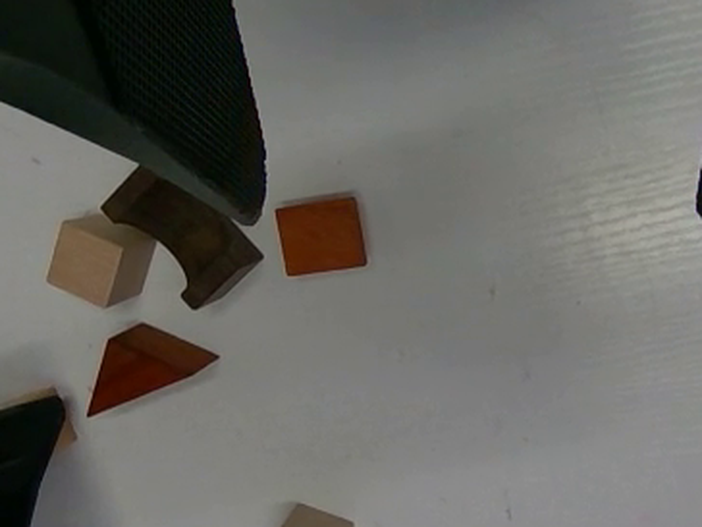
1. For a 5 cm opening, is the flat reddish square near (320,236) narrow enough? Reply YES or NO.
YES
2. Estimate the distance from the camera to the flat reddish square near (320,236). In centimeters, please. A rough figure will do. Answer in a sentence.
The camera is separated from the flat reddish square near (320,236) by 32 cm.
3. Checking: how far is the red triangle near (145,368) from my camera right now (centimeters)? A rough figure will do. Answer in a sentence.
From the viewpoint of this photo, the red triangle near (145,368) is 33 cm away.
